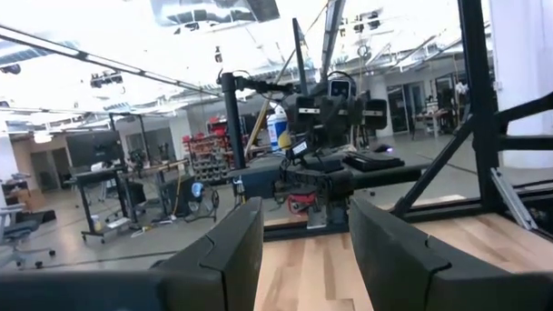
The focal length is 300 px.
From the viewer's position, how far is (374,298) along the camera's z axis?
0.276 feet

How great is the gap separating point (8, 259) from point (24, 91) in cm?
277.2

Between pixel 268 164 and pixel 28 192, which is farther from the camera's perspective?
pixel 28 192

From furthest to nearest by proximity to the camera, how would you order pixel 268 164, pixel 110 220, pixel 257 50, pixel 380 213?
1. pixel 257 50
2. pixel 110 220
3. pixel 268 164
4. pixel 380 213

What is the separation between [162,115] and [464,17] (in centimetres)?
481.8

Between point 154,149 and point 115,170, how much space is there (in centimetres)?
106.9

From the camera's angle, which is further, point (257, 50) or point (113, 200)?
point (257, 50)

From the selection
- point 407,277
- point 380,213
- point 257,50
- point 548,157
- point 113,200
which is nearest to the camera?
point 407,277

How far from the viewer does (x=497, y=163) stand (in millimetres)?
659

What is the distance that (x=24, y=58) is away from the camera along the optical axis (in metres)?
3.888

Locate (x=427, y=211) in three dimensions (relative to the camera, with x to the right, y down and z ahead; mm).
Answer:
(362, 134, 696)

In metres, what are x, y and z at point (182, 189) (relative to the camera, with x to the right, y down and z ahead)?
(-1.204, 0.435, 3.759)

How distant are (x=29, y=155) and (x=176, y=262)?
625.0 cm

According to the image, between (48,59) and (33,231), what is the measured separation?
236.9cm

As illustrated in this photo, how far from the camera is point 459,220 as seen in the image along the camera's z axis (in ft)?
2.136

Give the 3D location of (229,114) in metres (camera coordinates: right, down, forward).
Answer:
(-0.184, -0.161, 1.156)

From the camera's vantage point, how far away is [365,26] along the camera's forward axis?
4.315 metres

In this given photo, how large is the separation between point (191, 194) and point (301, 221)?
324.7cm

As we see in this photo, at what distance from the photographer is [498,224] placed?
1.963ft

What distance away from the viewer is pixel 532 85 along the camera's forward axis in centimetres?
303.8

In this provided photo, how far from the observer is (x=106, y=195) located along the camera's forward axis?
4.124 meters

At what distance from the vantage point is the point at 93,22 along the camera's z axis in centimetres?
351.2

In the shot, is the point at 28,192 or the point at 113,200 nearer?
the point at 113,200
